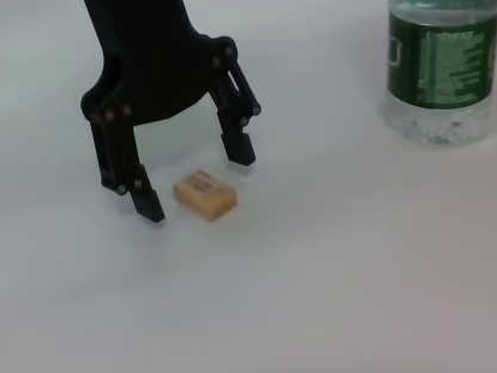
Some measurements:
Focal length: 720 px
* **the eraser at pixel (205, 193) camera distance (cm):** 42
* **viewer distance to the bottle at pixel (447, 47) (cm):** 41
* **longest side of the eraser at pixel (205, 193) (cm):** 4
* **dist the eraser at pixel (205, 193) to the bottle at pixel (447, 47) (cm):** 16
